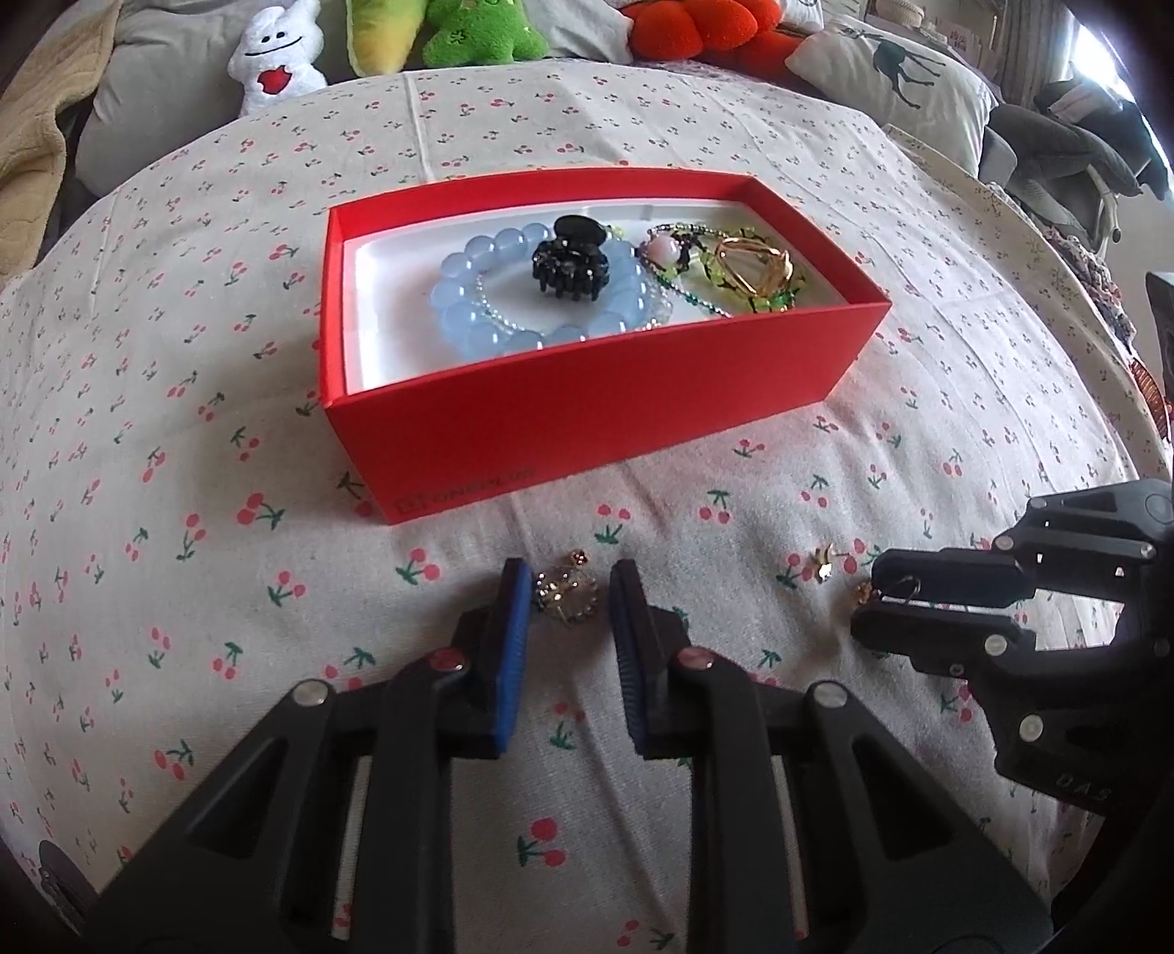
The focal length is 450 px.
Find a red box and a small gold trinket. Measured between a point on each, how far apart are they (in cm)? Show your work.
Red box: pixel (434, 442), depth ≈ 9.9 cm
Small gold trinket: pixel (564, 591), depth ≈ 11.7 cm
Gap across the image ≈ 4.9 cm
Depth gap = 11.7 - 9.9 = 1.8 cm
Total distance = √(gap across the image² + depth gap²) = √(4.9² + 1.8²) = 5.2 cm
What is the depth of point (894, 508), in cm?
13.8
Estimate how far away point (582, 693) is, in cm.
10.4
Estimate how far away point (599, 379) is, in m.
0.10
